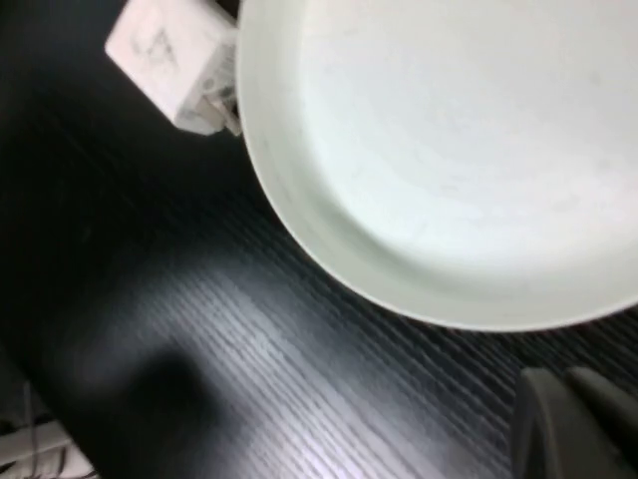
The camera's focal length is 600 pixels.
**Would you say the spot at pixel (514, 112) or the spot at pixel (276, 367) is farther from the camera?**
The spot at pixel (276, 367).

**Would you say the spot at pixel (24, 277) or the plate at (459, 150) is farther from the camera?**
The spot at pixel (24, 277).

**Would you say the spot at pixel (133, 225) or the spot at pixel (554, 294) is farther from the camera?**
The spot at pixel (133, 225).

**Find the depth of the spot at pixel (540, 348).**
0.211 m.

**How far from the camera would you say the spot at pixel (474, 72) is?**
0.218 m.

